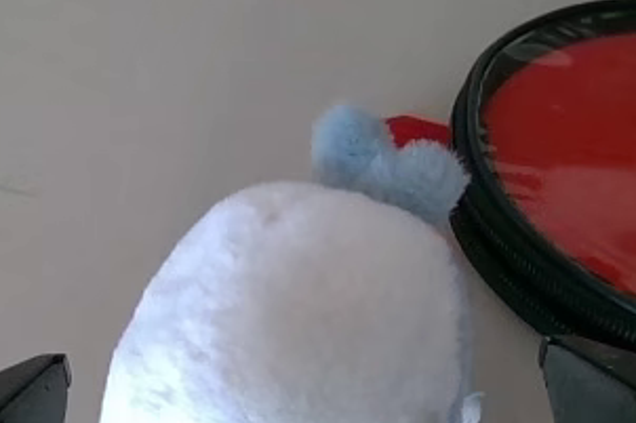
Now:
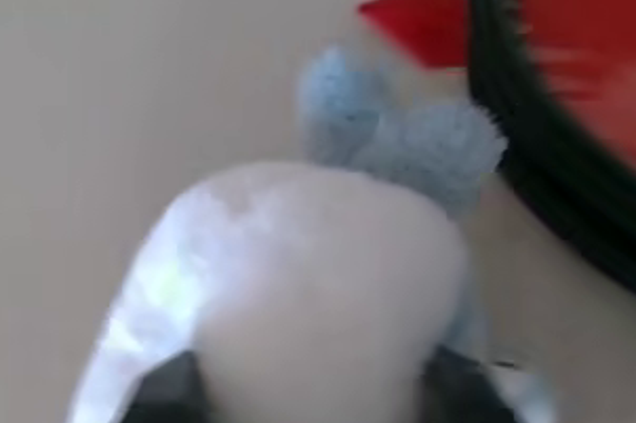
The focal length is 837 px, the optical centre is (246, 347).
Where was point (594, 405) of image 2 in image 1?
[513, 413]
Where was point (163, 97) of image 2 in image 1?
[209, 165]
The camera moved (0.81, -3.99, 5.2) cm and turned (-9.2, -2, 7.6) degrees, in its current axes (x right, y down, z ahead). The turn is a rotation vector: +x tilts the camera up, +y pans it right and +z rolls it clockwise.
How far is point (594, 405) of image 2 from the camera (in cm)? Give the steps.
In image 1: (513, 413)
Lens distortion: small
Corrected for the turn = (513, 413) rotated by (9.2, 2, -7.6) degrees = (544, 240)
Parallax in y = 240 − 405 = -165 px
Pixels from centre = 240 − 347 = -107 px
Depth = (focal length × move down − pixels from centre × move ahead) / parallax = (837 × (-3.99) − (-107) × 5.2) / (-165) = (-3339.63 − (-556.4)) / (-165) = -2783.23 / (-165) = 16.9 cm
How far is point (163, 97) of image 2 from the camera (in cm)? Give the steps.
In image 1: (209, 165)
Lens distortion: small
Corrected for the turn = (209, 165) rotated by (9.2, 2, -7.6) degrees = (203, 24)
Parallax in y = 24 − 97 = -73 px
Pixels from centre = 24 − 347 = -323 px
Depth = (focal length × move down − pixels from centre × move ahead) / parallax = (837 × (-3.99) − (-323) × 5.2) / (-73) = (-3339.63 − (-1679.6)) / (-73) = -1660.03 / (-73) = 22.7 cm
